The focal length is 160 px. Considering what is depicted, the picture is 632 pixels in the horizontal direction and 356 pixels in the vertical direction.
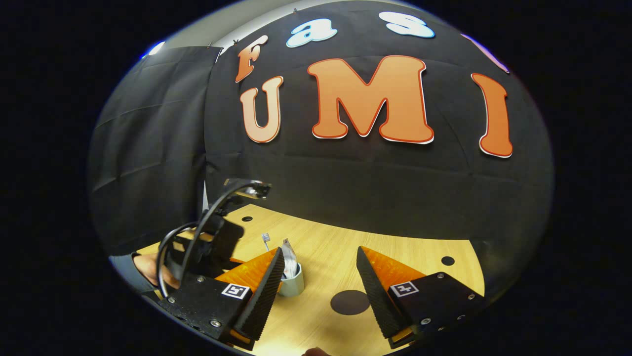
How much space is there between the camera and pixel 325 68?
386mm

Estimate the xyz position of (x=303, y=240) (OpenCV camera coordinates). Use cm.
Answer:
(-4.5, 21.6, 48.7)

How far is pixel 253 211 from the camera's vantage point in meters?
0.70

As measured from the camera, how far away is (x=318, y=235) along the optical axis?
0.52 m

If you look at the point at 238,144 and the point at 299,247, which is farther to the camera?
the point at 238,144

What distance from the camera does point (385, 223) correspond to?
486 millimetres

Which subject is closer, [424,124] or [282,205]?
[424,124]

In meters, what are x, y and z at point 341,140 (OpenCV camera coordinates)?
(0.076, -0.146, 0.466)

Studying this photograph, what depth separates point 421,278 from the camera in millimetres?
66

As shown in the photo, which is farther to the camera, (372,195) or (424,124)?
(372,195)

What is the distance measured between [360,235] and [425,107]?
0.51m

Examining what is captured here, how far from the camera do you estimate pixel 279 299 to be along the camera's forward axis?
241 mm

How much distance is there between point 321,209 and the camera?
593mm

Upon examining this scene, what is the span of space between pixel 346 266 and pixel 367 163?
0.34 metres

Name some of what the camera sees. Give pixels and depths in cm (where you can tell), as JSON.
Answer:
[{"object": "cup", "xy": [292, 284], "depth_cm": 23.8}, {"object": "toothbrush", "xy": [266, 240]}, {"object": "tube", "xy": [290, 257]}, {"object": "coaster", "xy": [349, 302]}]

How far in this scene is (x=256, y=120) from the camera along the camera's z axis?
62.1 centimetres

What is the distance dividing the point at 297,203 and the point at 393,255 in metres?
0.43

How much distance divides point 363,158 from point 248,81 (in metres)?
0.69
